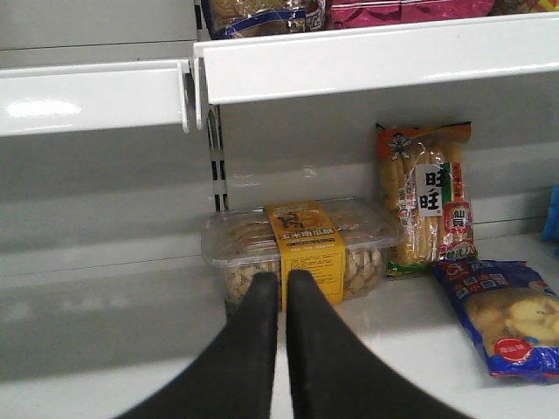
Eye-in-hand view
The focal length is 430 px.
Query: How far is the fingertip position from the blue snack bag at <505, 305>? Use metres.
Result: 0.405 metres
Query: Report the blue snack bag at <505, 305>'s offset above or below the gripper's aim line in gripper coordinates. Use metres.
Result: down: 0.191 metres
